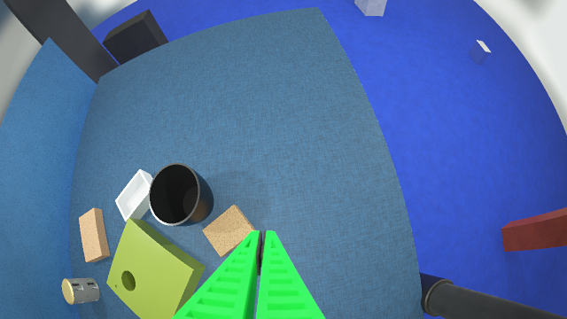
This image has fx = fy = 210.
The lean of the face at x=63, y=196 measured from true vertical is 0 degrees.
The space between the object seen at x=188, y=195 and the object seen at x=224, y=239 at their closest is 1.4 cm.
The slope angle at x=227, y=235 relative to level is 0 degrees.
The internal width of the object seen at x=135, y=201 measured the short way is 5.9 cm.
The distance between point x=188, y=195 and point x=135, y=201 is 17.0 cm.
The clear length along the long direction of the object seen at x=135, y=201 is 10.4 cm.
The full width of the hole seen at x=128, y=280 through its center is 5.0 cm.
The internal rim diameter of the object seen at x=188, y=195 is 11.0 cm.
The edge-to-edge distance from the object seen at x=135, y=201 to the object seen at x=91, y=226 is 11.5 cm.
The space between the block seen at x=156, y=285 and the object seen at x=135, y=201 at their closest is 0.9 cm.
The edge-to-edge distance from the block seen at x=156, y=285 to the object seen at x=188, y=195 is 5.9 cm.
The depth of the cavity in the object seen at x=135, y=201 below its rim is 3.7 cm.
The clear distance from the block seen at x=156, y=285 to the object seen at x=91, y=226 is 6.8 cm.
